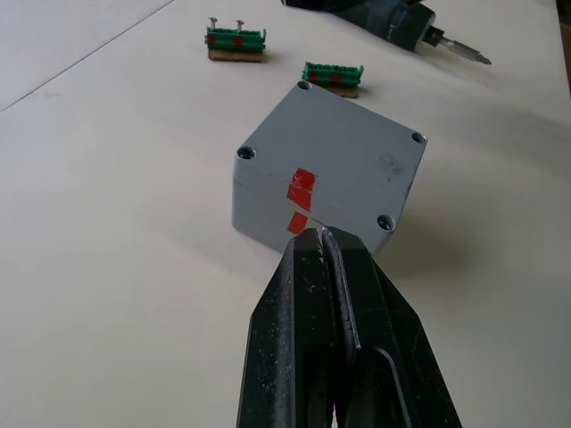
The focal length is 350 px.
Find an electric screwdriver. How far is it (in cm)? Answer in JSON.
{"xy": [393, 20], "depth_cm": 32.8}
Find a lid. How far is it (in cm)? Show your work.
Position in the image: (343, 147)
Edge pixels: (258, 126), (407, 194)
Size in the image = √((407 - 258)² + (194 - 126)²) = 164 px
Real size ≈ 7.8 cm
Distance = focal length · real size / size in the image = 350 · 7.8 / 164 = 16.6 cm
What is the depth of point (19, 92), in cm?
23.6
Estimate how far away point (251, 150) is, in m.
0.162
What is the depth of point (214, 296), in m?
0.178
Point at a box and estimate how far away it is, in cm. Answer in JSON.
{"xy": [294, 209], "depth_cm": 16.5}
